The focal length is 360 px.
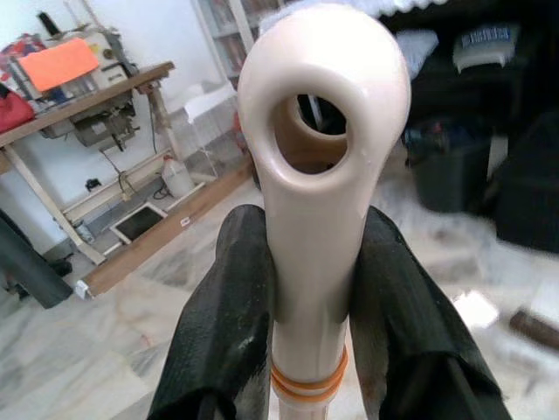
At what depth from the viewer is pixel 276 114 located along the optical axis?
0.06 m

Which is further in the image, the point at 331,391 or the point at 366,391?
the point at 331,391

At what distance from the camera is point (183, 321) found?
6.5 centimetres

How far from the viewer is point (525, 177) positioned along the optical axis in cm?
93.5

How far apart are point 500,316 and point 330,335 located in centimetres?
101.5

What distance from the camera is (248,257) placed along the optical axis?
0.07 meters

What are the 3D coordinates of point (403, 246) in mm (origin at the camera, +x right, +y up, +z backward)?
(27, -8, -78)

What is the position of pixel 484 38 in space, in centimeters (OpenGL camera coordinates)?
(66.7, 57.2, -115.2)

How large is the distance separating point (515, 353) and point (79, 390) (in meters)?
1.25

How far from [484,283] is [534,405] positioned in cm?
31.4

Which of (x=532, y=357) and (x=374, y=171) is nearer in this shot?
(x=374, y=171)

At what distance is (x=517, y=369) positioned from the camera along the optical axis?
0.82 metres

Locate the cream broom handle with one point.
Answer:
[320, 131]

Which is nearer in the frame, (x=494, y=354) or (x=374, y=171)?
(x=374, y=171)

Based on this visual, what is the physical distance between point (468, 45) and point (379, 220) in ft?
4.46

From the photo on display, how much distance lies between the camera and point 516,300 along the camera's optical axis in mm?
931

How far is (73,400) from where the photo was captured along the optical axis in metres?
1.08

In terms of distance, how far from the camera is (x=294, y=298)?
0.08m
